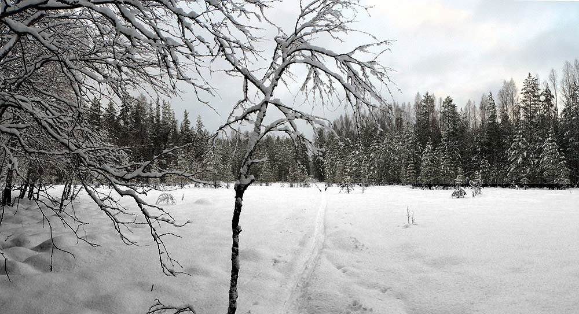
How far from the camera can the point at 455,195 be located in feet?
58.1

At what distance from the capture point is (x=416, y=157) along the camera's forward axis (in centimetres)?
4031

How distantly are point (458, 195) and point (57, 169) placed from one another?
756 inches

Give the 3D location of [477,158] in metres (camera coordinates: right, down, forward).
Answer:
(24.64, 0.23, 37.47)

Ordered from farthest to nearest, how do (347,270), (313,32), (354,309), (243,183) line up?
1. (347,270)
2. (354,309)
3. (313,32)
4. (243,183)

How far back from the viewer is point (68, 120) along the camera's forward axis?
322cm

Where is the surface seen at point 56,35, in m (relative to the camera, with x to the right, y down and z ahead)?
(-3.08, -1.61, 3.78)

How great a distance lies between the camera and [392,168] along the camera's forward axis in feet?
143

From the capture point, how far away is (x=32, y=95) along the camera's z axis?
14.2 feet

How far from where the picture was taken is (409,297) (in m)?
4.04

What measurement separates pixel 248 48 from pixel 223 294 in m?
3.33

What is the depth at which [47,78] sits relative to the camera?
16.6 feet

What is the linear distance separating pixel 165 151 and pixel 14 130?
1457 mm

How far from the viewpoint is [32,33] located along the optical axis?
2.42 m

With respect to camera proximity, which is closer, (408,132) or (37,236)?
(37,236)

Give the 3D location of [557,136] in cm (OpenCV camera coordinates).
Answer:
(2958, -224, 3156)

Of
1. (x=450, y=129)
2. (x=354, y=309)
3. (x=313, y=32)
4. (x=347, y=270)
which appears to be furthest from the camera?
(x=450, y=129)

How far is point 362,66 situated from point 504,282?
151 inches

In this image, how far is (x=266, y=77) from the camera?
299 cm

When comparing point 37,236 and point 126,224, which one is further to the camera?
point 126,224

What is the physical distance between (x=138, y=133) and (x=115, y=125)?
27448 mm

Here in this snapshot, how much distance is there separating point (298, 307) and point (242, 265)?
5.46 ft

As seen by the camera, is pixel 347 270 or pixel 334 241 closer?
pixel 347 270
